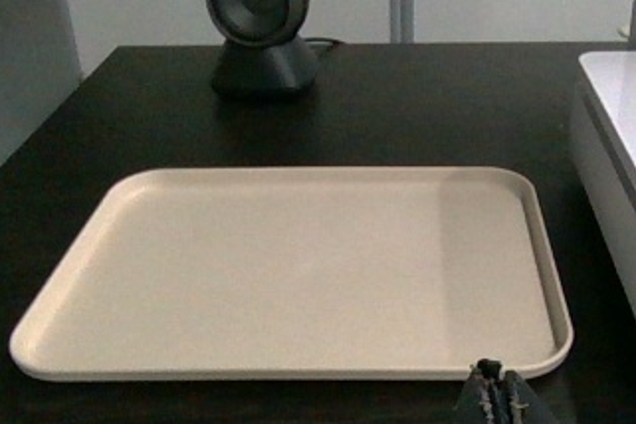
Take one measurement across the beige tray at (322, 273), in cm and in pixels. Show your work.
Real size ~ 30.4 cm
Opposite edges: (52, 275), (555, 272)
Apparent size = sqrt((555 - 52)**2 + (275 - 272)**2) = 503 px
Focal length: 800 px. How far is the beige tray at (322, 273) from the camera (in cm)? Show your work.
Distance = focal length * real size / apparent size = 800 * 30.4 / 503 = 48.3 cm
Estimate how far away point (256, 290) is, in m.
0.487
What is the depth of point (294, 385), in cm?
41.7
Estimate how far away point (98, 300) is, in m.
0.477
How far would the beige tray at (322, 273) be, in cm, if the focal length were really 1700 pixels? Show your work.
Distance = focal length * real size / apparent size = 1700 * 30.4 / 503 = 102.7 cm
